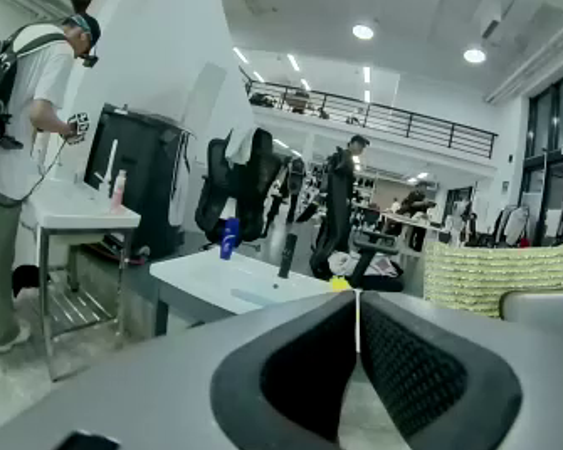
What's the z-distance of point (x=429, y=165) from the camera, in meters?
Answer: 5.62 m
Estimate how far from the lens point (x=483, y=165) is. Measure in meters.
Answer: 5.04 m
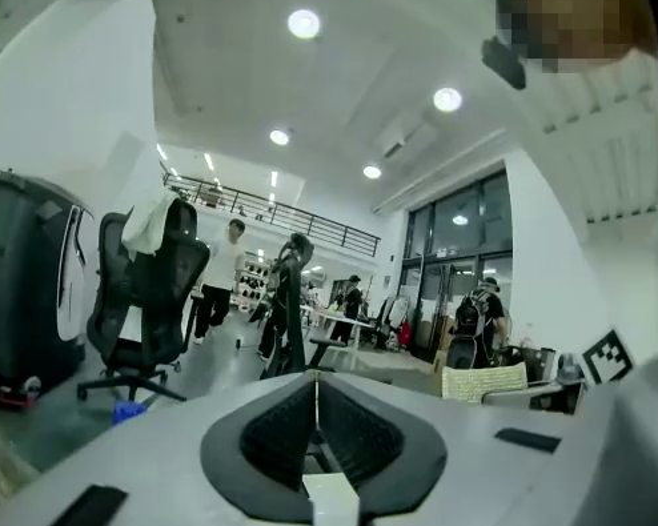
What's the z-distance of point (x=137, y=161) from the camera, in meters?
Answer: 1.36 m
Estimate how far from the lens point (x=280, y=136) is. Measure in meters.
Answer: 5.00 m
